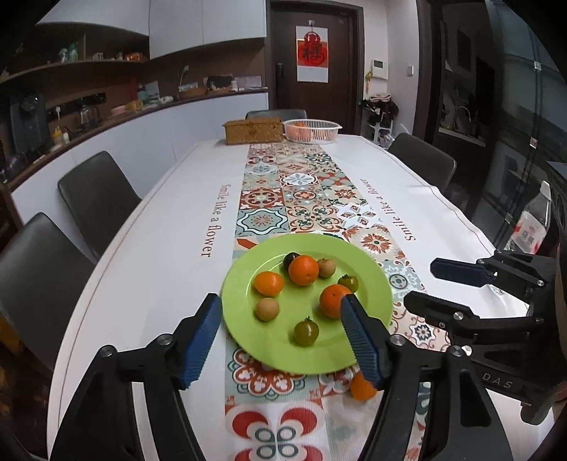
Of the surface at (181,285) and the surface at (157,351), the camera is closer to the surface at (157,351).
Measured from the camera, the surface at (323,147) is 0.83m away.
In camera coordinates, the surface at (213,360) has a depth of 0.21m.
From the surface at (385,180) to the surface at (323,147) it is 0.36m.
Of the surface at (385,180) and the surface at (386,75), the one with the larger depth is the surface at (386,75).
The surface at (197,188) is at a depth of 0.56m.
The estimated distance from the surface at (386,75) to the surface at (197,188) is 2.29m.
